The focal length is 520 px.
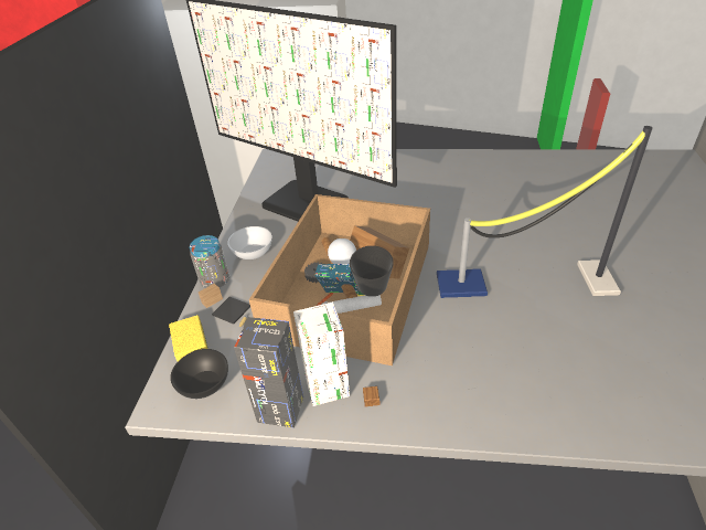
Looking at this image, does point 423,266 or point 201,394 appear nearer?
point 201,394

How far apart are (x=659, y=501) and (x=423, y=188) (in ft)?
3.89

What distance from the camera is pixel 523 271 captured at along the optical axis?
4.153 feet

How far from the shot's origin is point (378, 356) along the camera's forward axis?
106.3 centimetres

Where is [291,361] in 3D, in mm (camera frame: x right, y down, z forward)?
(-108, 170, 922)

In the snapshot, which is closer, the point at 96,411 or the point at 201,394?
the point at 201,394

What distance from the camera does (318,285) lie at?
1.26 metres

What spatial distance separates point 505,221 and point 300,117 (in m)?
0.59

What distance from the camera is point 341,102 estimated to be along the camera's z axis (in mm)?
1243

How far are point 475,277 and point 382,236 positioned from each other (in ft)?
0.80

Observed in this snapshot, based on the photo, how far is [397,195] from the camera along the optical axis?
154.5cm

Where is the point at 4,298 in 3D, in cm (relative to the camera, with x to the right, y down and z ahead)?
(-65.7, 6.4, 98.7)

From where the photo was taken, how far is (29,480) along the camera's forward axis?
1751 millimetres

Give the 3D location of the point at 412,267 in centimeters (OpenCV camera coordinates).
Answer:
(12.8, 0.6, 113.2)

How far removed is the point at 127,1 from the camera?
53.79 inches

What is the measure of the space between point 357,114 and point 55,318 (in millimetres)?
812

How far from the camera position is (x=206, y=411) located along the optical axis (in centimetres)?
101.3

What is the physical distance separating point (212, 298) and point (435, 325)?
0.52 meters

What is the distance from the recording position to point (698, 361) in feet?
3.40

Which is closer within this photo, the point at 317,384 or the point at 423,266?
the point at 317,384

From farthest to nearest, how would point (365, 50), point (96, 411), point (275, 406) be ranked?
point (96, 411) > point (365, 50) > point (275, 406)

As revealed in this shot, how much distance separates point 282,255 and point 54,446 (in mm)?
644

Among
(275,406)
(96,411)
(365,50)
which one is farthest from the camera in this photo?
(96,411)
